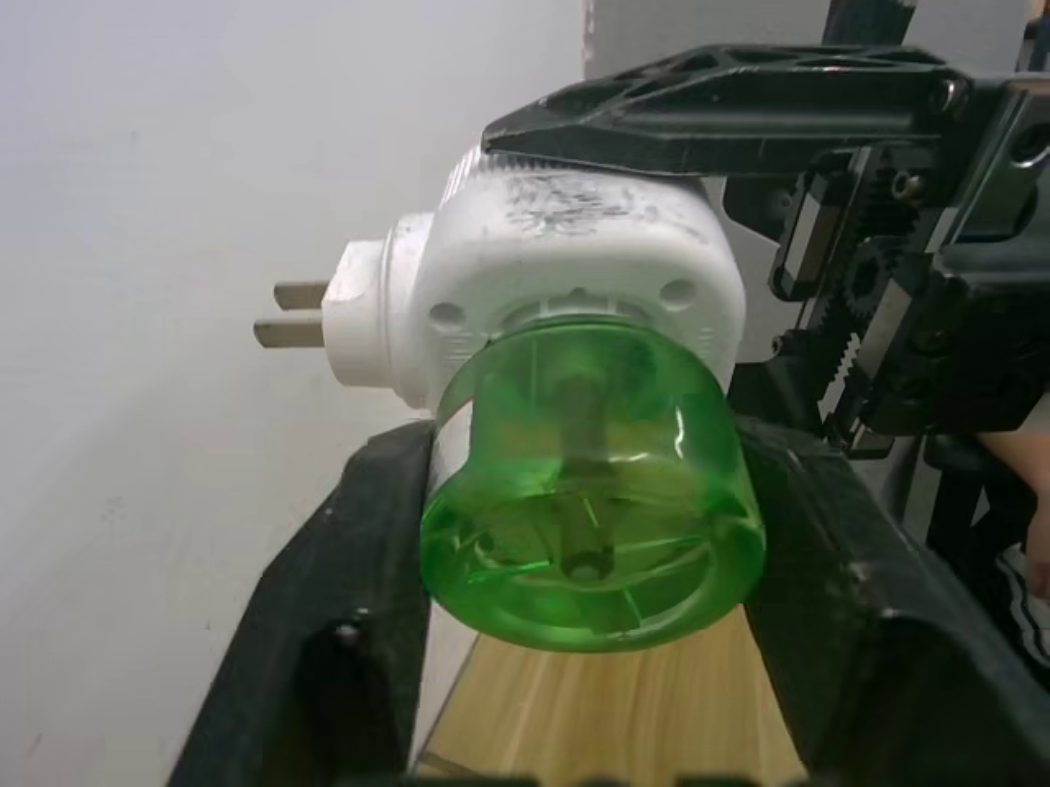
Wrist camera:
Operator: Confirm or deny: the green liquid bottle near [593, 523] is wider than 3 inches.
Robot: Nope
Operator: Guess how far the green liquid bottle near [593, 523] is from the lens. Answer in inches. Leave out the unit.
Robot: 2.8
